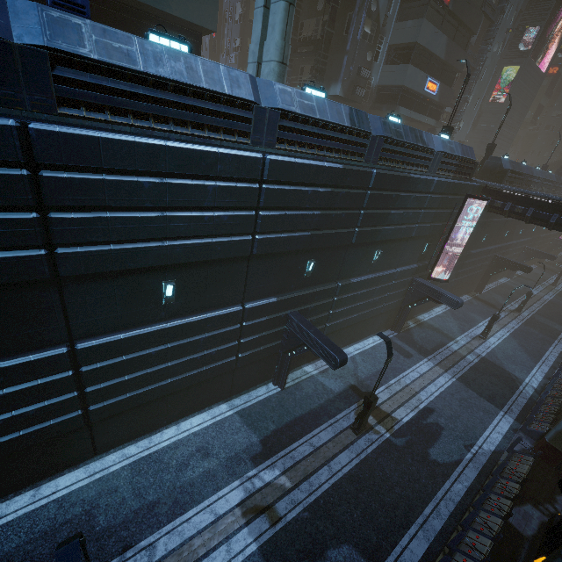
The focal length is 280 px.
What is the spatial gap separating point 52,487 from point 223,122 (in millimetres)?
14006

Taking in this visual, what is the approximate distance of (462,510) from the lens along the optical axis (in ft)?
39.2

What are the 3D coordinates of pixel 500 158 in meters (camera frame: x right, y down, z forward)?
(18.55, -10.37, 23.80)

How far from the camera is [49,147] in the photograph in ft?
20.0

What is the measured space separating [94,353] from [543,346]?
34.0 m

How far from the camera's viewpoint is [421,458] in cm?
1370

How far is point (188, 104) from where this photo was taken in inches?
304

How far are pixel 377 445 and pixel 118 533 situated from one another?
1117 centimetres

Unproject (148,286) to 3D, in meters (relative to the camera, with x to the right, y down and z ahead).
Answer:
(-4.33, 0.19, 9.20)

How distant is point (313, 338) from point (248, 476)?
6.27 metres

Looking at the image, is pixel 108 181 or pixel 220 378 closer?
pixel 108 181

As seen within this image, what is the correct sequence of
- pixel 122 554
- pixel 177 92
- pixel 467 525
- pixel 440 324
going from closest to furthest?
pixel 177 92
pixel 122 554
pixel 467 525
pixel 440 324

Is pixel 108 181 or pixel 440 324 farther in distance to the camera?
pixel 440 324

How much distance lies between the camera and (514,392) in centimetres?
1919

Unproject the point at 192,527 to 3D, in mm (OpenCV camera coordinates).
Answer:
(-3111, 8683, 9906)

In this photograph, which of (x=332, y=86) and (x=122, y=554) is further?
(x=332, y=86)

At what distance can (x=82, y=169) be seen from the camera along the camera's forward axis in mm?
6785

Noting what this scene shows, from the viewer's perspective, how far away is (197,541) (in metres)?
9.58

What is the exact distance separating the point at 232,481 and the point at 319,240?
10749 mm

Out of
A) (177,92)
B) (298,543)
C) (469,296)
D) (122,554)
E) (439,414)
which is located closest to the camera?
(177,92)

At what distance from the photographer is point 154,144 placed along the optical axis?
725 cm

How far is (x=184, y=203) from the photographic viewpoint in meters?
8.41

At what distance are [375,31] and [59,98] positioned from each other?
2550 centimetres
